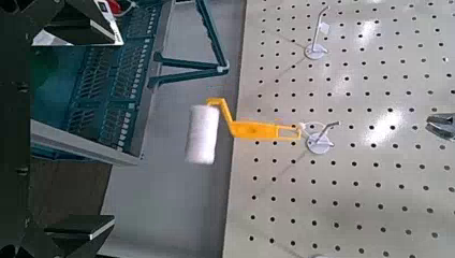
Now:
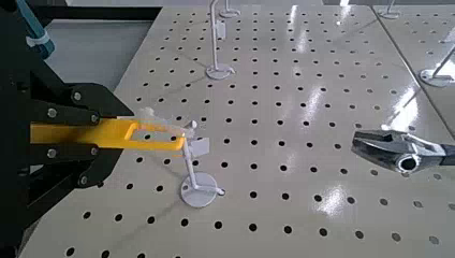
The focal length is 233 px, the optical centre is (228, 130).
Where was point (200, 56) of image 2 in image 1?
[296, 37]
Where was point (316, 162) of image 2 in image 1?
[394, 122]
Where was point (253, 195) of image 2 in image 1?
[353, 145]
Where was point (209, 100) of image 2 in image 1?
[312, 78]
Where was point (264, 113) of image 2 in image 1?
[355, 86]
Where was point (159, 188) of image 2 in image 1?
[293, 143]
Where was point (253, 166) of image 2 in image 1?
[351, 126]
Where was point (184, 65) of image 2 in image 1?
[285, 47]
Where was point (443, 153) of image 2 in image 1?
out of view
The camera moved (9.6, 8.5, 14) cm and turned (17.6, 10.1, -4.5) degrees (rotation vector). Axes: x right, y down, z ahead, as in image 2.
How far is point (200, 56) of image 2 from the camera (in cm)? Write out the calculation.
In image 1: (296, 37)
Lens distortion: small
Corrected for the turn = (296, 37) rotated by (-17.6, -10.1, 4.5) degrees = (254, 118)
Shift in y = 118 - 56 = 62 px
Pixels from centre = 118 - 130 = -12 px
Depth = (focal length * move down - pixels from centre * move ahead) / shift = (233 * 8.5 - (-12) * 14) / 62 = (1980.5 - (-168)) / 62 = 2148.5 / 62 = 34.7 cm
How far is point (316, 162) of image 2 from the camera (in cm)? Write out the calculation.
In image 1: (394, 122)
Lens distortion: small
Corrected for the turn = (394, 122) rotated by (-17.6, -10.1, 4.5) degrees = (341, 203)
Shift in y = 203 - 162 = 41 px
Pixels from centre = 203 - 130 = 73 px
Depth = (focal length * move down - pixels from centre * move ahead) / shift = (233 * 8.5 - 73 * 14) / 41 = (1980.5 - 1022) / 41 = 958.5 / 41 = 23.4 cm
